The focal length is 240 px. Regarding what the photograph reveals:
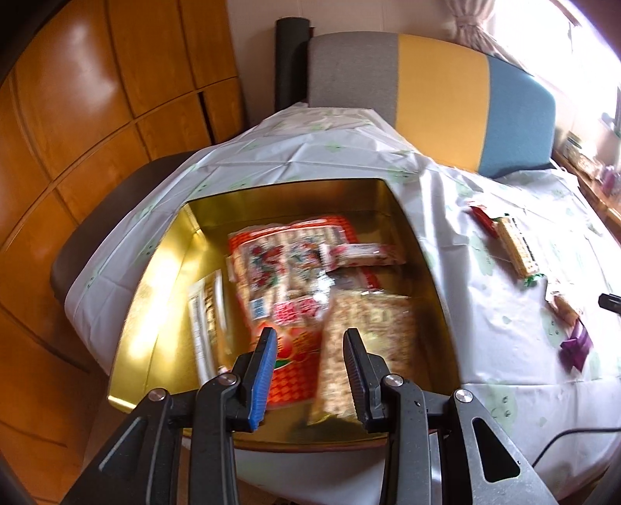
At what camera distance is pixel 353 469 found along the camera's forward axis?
4.75 inches

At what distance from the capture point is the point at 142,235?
34.5 centimetres

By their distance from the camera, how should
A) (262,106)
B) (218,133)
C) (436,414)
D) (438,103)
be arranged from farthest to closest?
(262,106)
(218,133)
(438,103)
(436,414)

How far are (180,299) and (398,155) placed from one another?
460 mm

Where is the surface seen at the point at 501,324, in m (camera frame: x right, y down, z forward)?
(0.202, 0.070, 0.182)

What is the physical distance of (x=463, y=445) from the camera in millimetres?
38

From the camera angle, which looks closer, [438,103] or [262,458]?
[262,458]

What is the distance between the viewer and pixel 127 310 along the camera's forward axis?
0.792ft

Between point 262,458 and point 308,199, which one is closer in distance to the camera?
point 262,458

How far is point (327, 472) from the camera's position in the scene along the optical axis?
0.398 feet

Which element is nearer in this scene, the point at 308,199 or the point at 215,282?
the point at 215,282

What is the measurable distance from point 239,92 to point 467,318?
147.4 centimetres

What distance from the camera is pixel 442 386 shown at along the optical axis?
13.3 centimetres

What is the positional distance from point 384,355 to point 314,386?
2.32 inches

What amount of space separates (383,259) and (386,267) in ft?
0.038

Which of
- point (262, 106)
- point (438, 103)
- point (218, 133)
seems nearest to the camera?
point (438, 103)

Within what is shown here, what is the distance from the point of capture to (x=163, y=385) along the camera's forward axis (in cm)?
17.3

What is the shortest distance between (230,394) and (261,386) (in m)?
0.013

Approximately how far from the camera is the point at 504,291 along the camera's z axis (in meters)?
0.209

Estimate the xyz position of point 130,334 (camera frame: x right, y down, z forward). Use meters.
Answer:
(-0.173, 0.074, 0.170)

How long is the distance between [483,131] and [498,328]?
0.891 m

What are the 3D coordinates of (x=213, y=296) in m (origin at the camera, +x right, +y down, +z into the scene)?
(-0.100, 0.044, 0.230)

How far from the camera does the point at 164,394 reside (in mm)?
60
